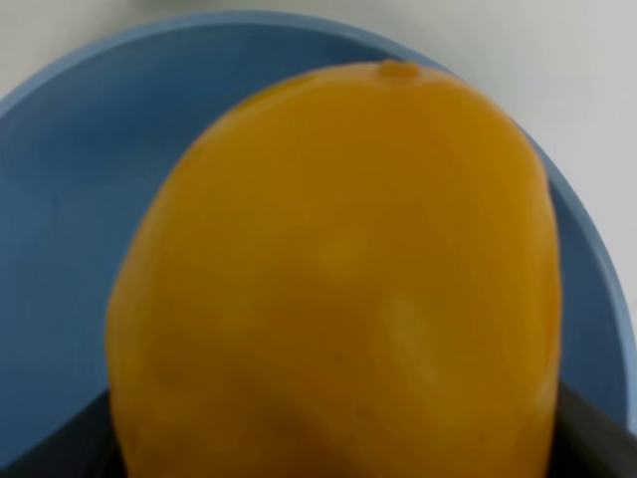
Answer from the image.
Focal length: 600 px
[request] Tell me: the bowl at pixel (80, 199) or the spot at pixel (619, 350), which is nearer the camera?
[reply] the spot at pixel (619, 350)
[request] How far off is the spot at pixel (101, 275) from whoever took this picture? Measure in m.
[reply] around 0.224 m
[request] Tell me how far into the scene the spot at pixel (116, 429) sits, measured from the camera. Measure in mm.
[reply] around 94 mm
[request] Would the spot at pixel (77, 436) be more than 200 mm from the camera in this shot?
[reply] no
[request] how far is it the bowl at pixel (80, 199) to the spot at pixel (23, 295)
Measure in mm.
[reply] around 38 mm
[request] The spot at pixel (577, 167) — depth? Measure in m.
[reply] around 0.228 m
